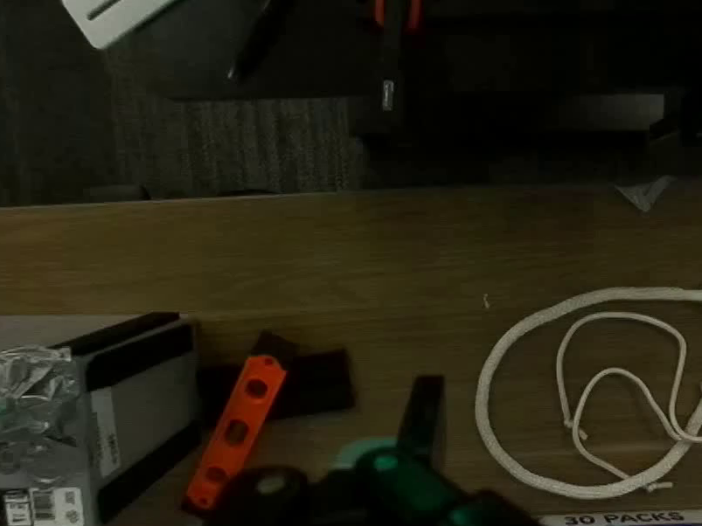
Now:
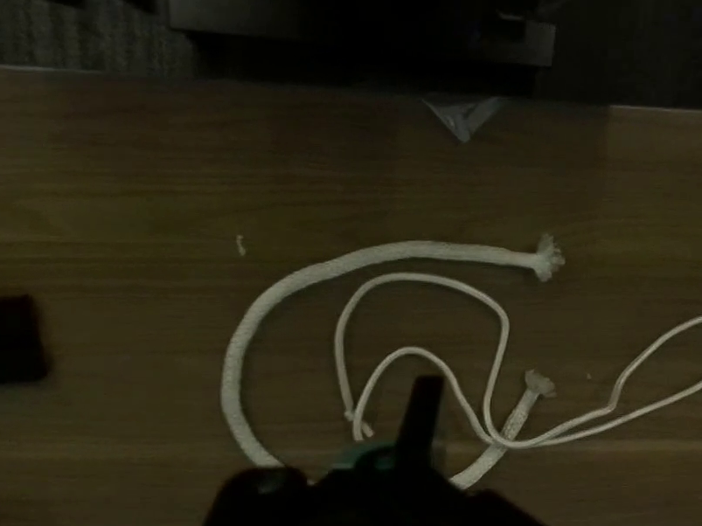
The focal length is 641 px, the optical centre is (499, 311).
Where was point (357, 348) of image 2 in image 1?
[572, 371]
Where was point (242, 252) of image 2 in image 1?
[487, 305]
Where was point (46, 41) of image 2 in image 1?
[251, 156]
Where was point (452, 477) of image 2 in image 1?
[645, 470]
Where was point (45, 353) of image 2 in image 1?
[354, 388]
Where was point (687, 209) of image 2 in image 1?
out of view
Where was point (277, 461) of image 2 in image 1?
[515, 461]
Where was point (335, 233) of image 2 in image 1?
[553, 287]
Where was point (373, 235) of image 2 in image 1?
[580, 286]
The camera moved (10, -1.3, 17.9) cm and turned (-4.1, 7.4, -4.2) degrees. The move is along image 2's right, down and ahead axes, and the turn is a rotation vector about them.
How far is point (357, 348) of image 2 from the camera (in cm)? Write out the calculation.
In image 1: (572, 371)
Lens distortion: small
With the camera's turn undone = (572, 371) rotated by (4.1, -7.4, 4.2) degrees = (486, 327)
Shift in x = 486 - 357 = 129 px
Pixels from centre = 486 - 499 = -13 px
Depth = (focal length × move right - pixels from centre × move ahead) / shift = (641 × 10 - (-13) × 17.9) / 129 = (6410 - (-232.7)) / 129 = 6642.7 / 129 = 51.5 cm
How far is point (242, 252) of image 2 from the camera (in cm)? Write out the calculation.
In image 1: (487, 305)
Lens distortion: small
With the camera's turn undone = (487, 305) rotated by (4.1, -7.4, 4.2) degrees = (406, 255)
Shift in x = 406 - 242 = 164 px
Pixels from centre = 406 - 499 = -93 px
Depth = (focal length × move right - pixels from centre × move ahead) / shift = (641 × 10 - (-93) × 17.9) / 164 = (6410 - (-1664.7)) / 164 = 8074.7 / 164 = 49.2 cm
